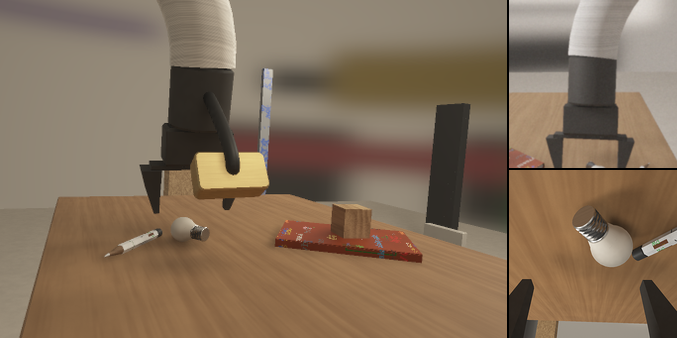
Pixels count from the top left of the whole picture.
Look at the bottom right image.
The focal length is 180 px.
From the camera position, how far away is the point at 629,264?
18.2 centimetres

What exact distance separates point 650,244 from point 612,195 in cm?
5.5

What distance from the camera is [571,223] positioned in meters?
0.13

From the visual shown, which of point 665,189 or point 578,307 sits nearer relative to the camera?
point 665,189

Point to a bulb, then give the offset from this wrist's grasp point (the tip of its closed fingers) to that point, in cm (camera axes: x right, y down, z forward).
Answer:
[603, 237], offset (1.2, -3.4, -3.3)

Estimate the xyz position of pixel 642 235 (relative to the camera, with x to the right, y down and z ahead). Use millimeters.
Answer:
(39, -15, 140)

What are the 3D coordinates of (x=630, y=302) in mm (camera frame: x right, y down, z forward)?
(61, 80, 293)

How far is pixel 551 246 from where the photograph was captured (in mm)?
156

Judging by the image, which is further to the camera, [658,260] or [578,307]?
[578,307]

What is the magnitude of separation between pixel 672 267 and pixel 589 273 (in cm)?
8.8

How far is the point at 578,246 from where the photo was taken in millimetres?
155

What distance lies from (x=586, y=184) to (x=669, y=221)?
65 millimetres

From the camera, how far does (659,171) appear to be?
0.310ft

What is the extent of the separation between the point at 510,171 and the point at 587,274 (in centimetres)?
13.6

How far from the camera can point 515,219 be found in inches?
4.99

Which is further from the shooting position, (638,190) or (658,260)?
(658,260)

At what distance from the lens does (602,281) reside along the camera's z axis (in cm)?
21.9

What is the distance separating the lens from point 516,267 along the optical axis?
192mm
